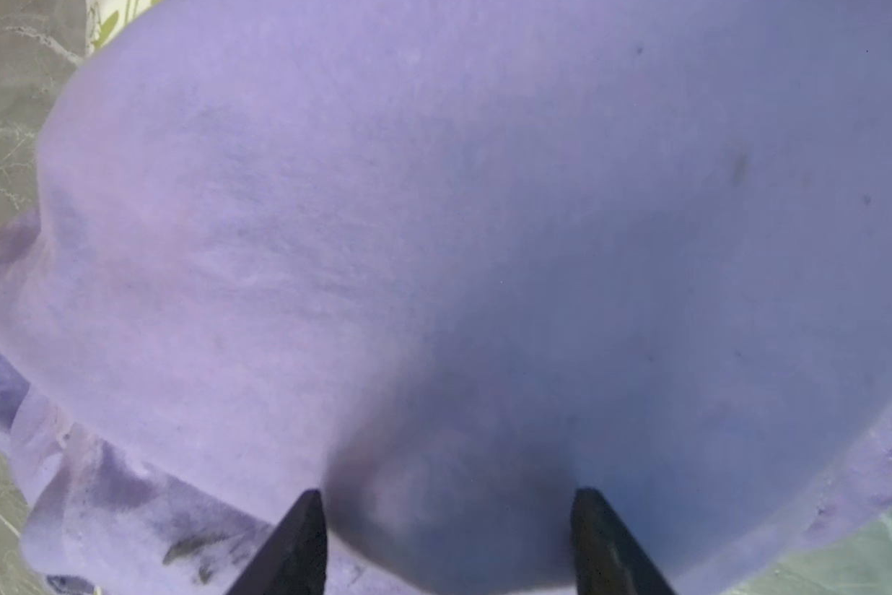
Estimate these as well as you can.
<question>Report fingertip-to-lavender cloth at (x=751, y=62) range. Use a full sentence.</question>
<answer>The gap between the jaw tips and the lavender cloth is about 117 mm.</answer>
